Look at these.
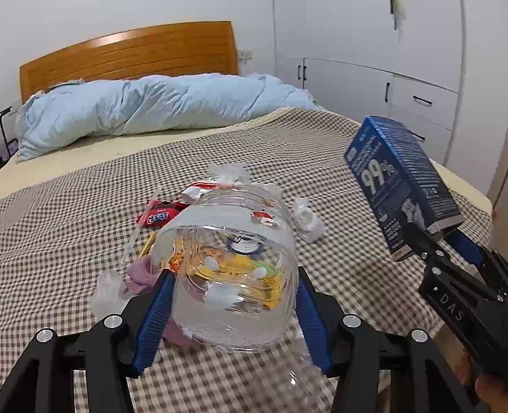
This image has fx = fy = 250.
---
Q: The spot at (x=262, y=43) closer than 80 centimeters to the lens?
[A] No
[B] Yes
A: [A] No
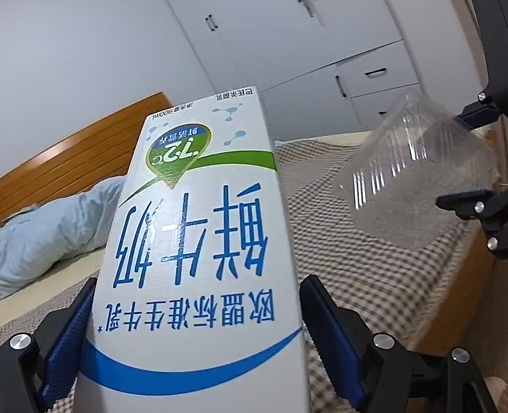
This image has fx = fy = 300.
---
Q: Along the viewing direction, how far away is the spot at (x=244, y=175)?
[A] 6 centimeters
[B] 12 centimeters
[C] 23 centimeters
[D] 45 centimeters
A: [B] 12 centimeters
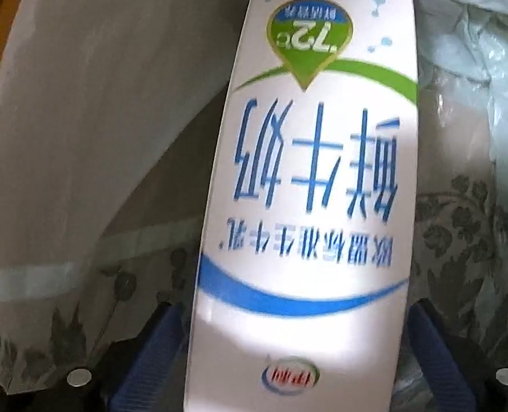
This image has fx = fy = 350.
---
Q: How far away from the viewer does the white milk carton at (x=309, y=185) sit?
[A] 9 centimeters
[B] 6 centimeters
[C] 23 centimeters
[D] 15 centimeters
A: [A] 9 centimeters
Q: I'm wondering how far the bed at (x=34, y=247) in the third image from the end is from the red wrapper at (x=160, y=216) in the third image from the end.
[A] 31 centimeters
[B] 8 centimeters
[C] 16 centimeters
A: [A] 31 centimeters
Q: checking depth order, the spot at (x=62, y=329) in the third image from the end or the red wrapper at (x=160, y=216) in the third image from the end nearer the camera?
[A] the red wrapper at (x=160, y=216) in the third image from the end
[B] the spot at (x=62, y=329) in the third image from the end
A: [B] the spot at (x=62, y=329) in the third image from the end
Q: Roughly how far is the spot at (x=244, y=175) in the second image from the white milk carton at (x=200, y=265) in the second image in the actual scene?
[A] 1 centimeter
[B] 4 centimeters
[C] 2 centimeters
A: [B] 4 centimeters
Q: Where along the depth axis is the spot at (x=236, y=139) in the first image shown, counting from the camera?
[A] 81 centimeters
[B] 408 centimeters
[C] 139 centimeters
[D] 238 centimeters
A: [A] 81 centimeters
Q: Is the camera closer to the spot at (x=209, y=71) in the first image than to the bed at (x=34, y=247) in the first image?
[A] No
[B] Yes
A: [A] No
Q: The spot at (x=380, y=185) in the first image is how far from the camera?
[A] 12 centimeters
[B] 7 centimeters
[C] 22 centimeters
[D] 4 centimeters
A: [C] 22 centimeters
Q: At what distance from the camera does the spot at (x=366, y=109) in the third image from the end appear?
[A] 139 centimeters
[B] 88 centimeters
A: [A] 139 centimeters
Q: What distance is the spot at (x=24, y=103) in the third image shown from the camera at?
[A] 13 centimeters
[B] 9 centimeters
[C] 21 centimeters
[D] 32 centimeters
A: [B] 9 centimeters
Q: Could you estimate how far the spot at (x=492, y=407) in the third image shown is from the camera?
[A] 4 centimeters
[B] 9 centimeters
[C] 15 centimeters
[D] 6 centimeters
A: [D] 6 centimeters
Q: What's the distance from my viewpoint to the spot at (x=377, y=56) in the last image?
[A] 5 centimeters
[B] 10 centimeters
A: [B] 10 centimeters
